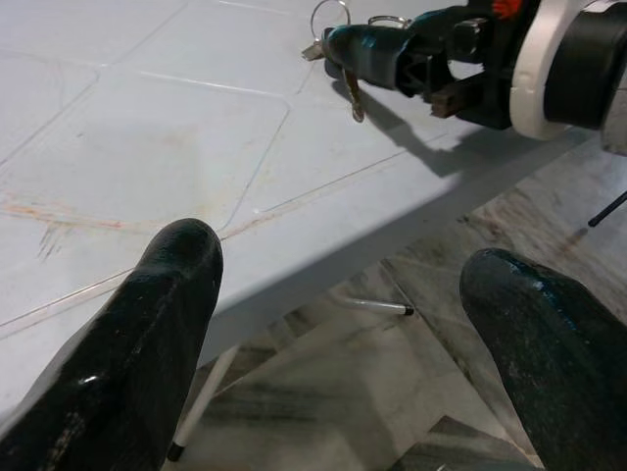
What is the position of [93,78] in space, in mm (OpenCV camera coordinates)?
(-129, -92, 228)

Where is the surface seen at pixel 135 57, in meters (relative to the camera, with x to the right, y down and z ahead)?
(-0.113, -0.113, 0.246)

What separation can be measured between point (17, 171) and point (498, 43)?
217 millimetres

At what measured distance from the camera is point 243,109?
22.4 cm

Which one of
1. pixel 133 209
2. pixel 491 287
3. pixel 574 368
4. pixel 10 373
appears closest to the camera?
pixel 574 368

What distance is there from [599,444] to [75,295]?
0.522 ft

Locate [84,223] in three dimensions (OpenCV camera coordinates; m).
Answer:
(-0.098, -0.006, 0.167)

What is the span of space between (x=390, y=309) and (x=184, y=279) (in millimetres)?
894

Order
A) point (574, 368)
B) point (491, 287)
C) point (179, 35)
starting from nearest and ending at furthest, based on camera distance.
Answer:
point (574, 368), point (491, 287), point (179, 35)

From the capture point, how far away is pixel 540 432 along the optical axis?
72 mm

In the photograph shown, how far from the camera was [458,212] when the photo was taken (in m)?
0.218

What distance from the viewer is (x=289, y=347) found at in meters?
0.874

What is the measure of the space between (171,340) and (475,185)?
187mm

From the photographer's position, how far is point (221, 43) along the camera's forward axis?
0.871ft

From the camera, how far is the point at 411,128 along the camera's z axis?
0.228 metres

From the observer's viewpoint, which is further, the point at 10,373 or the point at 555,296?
the point at 10,373

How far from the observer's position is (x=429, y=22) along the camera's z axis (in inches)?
6.99

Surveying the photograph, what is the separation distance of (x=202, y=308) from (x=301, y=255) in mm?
83

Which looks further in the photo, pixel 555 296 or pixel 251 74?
pixel 251 74

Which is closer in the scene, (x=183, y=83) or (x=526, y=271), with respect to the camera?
(x=526, y=271)

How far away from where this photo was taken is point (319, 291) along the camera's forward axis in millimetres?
183

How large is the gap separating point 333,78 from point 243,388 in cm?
73.3

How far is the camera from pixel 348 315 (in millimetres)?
922
